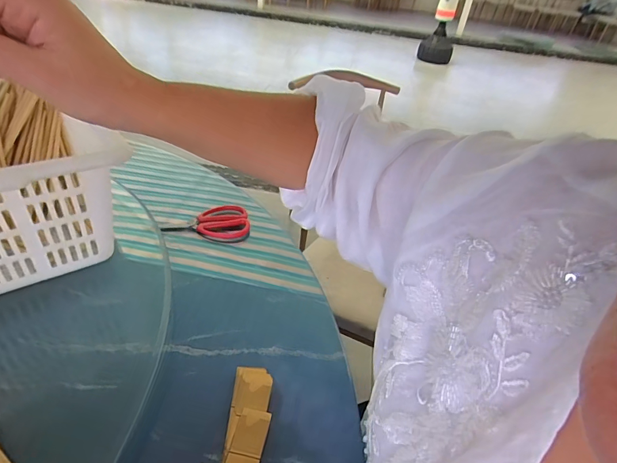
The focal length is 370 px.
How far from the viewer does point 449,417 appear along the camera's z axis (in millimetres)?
250

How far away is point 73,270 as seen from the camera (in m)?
0.489

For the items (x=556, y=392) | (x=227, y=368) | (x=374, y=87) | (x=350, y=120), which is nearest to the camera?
(x=556, y=392)

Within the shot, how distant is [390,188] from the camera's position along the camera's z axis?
12.21 inches

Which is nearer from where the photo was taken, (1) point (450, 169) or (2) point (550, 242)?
(2) point (550, 242)

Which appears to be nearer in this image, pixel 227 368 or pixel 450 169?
pixel 450 169

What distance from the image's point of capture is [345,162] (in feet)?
1.123

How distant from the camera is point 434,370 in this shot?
0.877ft

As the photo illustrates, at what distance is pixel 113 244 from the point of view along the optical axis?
50.7cm

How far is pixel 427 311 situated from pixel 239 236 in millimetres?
417

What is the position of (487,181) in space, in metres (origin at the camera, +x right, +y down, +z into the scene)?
(0.115, -0.032, 0.241)

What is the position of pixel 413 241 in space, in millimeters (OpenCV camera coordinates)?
(79, 7, 281)

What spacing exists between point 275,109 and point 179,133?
88mm

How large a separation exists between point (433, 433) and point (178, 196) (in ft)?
2.340

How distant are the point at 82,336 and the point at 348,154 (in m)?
0.461

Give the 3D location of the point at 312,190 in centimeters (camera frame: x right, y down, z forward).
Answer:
(0.4, -3.9, 36.0)

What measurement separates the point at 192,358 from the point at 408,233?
0.306 m

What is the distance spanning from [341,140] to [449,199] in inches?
5.14

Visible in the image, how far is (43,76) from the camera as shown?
203mm

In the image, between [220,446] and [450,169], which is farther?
[220,446]

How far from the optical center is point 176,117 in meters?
0.274

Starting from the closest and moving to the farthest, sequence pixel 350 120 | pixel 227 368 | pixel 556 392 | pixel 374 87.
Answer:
pixel 556 392 < pixel 350 120 < pixel 227 368 < pixel 374 87

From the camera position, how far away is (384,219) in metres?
0.325
